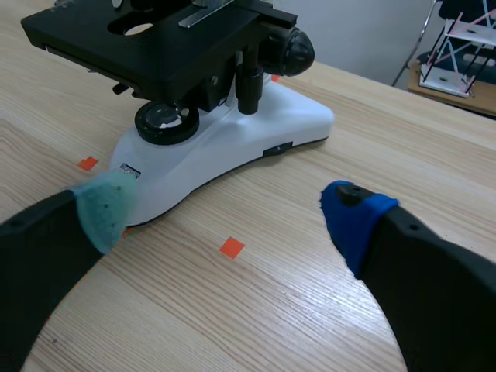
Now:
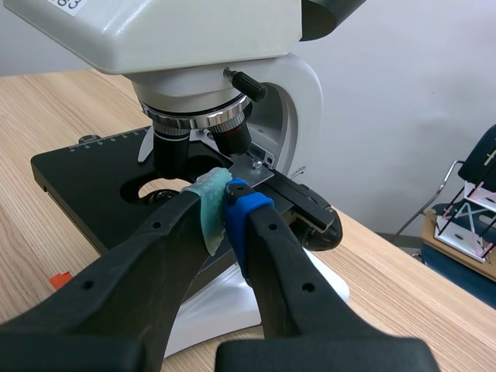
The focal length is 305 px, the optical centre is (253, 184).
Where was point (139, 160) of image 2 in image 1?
[115, 5]
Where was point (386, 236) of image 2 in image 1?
hidden
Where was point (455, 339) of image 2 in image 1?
[430, 138]
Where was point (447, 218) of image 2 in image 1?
[431, 63]
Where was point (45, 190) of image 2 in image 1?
[43, 45]
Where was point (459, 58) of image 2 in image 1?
out of view
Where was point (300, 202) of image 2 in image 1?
[264, 12]
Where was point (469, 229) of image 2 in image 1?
[452, 69]
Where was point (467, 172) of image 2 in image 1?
[447, 9]
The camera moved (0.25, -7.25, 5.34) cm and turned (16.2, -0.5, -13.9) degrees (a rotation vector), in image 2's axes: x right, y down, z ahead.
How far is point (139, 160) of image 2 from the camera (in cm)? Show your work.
In image 1: (115, 5)
Lens distortion: small
With the camera's turn undone = (115, 5) rotated by (-16.2, 0.5, 13.9) degrees = (166, 83)
Parallax in y = 83 - 160 = -77 px
Pixels from centre = 83 - 184 = -101 px
Depth = (focal length * move down - pixels from centre * move ahead) / parallax = (305 * (-7.25) - (-101) * 5.34) / (-77) = (-2211.25 - (-539.34)) / (-77) = -1671.91 / (-77) = 21.7 cm
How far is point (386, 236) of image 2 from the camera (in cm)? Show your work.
In image 1: hidden, so can't triangulate
Depth ~ 142.9 cm
